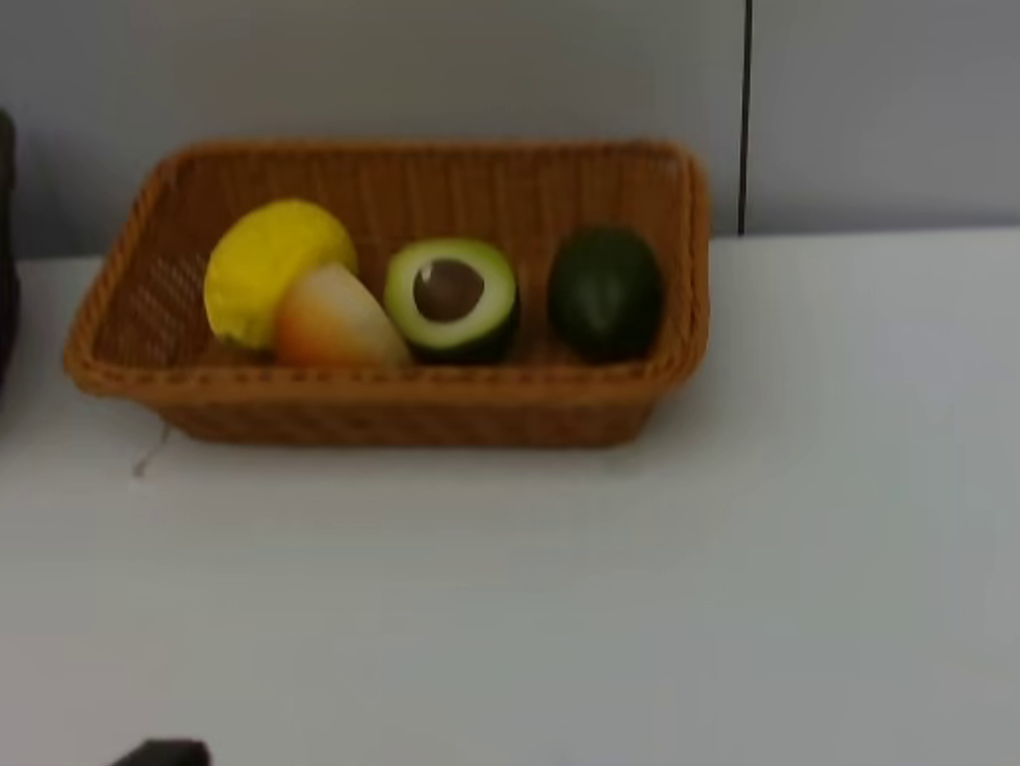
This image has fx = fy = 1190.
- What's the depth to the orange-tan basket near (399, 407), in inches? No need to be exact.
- Looks like 23 in.
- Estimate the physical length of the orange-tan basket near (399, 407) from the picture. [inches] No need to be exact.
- I'd guess 12 in.
